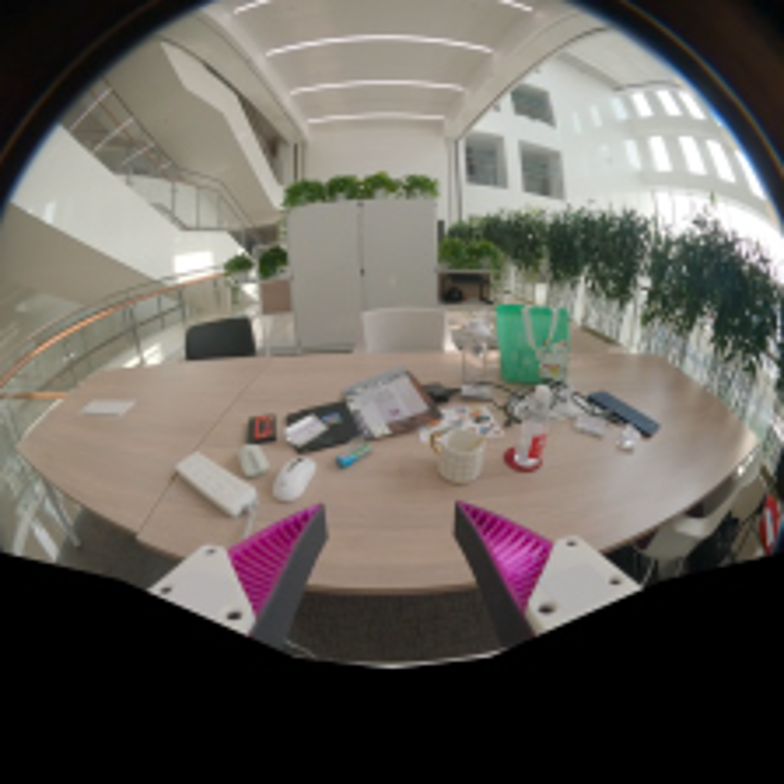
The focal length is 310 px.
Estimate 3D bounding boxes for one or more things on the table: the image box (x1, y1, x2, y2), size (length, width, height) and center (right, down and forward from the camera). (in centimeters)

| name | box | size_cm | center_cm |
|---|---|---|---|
| white computer mouse | [273, 455, 315, 500] | [9.9, 5.3, 4.0] | [-18.6, 16.9, 55.1] |

